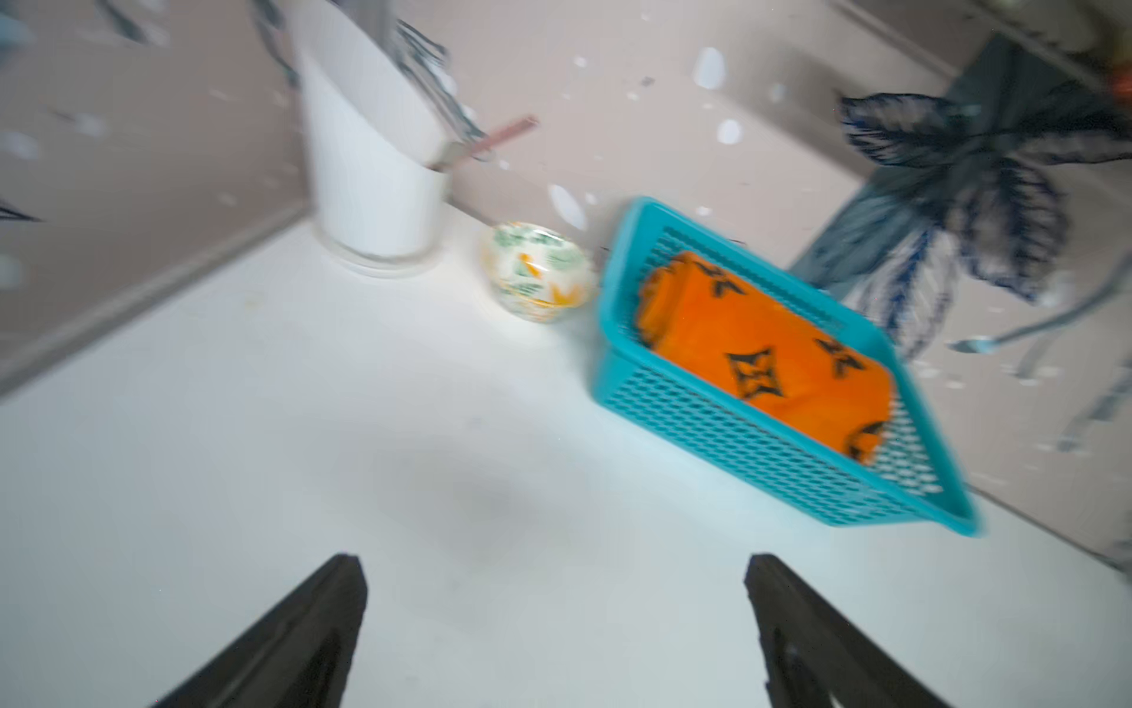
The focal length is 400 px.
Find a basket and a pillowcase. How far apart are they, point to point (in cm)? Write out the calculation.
Basket: at (734, 453), depth: about 36.1 cm
Pillowcase: at (765, 350), depth: about 40.2 cm
Gap across the image: about 10.1 cm
Depth gap = 40.2 - 36.1 = 4.1 cm
Distance = sqrt(gap across the image^2 + depth gap^2) = sqrt(10.1^2 + 4.1^2) = 10.9 cm
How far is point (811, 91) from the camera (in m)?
0.39
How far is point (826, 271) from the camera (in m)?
0.48
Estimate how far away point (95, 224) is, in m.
0.29
